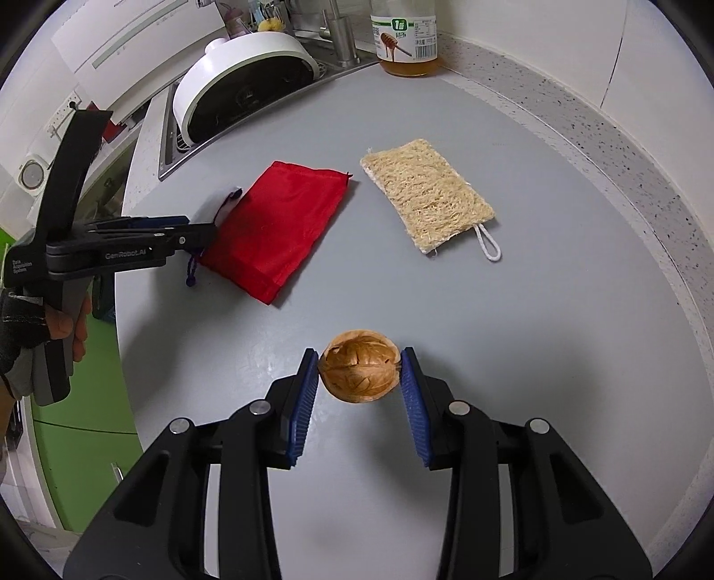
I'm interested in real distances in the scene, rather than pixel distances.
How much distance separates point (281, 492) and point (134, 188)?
1.551 feet

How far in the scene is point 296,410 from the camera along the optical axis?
0.249ft

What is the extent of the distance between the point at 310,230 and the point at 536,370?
7.46 inches

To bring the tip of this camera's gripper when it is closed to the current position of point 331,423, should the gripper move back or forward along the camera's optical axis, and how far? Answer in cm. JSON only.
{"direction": "forward", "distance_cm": 2.6}

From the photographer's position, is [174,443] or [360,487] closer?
[174,443]

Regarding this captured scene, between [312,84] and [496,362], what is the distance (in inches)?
16.16

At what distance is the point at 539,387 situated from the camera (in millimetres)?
140

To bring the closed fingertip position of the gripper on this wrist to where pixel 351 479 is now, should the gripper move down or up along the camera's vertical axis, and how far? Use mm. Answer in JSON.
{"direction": "down", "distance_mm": 80}

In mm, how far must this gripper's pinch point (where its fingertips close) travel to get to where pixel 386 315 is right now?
54

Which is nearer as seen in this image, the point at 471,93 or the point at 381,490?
the point at 381,490

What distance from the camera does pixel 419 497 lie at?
128mm

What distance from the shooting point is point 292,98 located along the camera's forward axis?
31.3cm

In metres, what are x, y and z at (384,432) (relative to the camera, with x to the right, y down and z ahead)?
(0.017, 0.086, 0.148)

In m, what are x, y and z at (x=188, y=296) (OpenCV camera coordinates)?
(-0.149, 0.007, 0.210)

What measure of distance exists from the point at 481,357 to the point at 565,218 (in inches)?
5.76

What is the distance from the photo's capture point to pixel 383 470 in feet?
0.456

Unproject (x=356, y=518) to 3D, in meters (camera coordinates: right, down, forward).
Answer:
(0.000, 0.144, 0.128)

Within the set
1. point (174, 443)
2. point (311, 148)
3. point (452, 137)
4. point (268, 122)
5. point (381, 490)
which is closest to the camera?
point (174, 443)

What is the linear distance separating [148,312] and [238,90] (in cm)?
36.7

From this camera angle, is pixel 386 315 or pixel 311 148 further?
pixel 311 148

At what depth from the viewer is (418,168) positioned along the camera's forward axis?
0.633 ft

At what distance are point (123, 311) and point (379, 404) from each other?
0.283 m

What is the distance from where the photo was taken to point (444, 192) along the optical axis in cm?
18.0

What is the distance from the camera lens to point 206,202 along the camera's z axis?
0.252 meters

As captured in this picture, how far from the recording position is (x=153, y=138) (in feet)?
1.288

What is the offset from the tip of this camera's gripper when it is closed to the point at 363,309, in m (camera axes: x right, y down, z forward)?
(0.003, -0.023, 0.051)

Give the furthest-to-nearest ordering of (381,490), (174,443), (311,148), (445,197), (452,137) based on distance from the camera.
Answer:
(311,148)
(452,137)
(445,197)
(381,490)
(174,443)
